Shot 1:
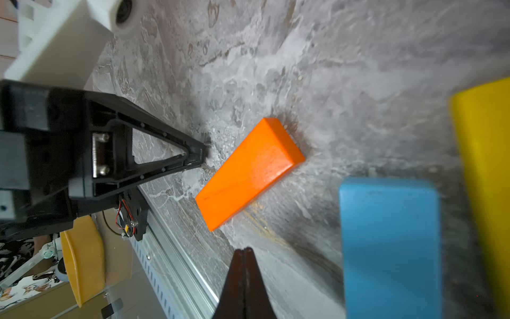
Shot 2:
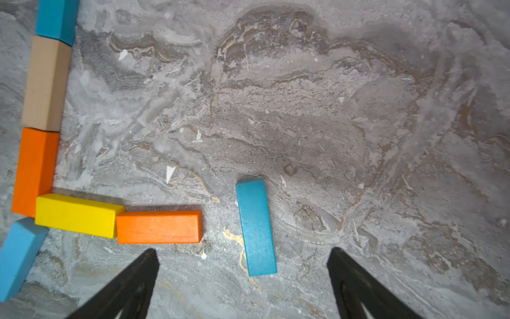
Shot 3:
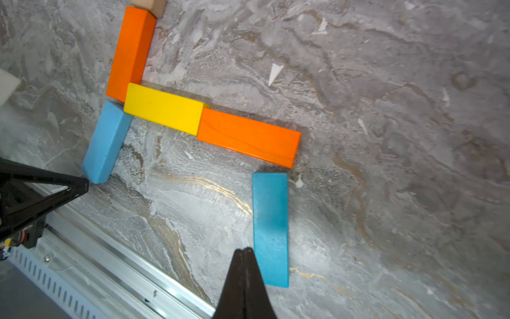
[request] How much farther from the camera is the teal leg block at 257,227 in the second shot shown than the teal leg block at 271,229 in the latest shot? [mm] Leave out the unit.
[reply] 30
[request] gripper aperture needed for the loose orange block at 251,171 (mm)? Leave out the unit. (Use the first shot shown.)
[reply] 29
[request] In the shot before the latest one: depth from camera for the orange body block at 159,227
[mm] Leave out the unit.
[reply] 187
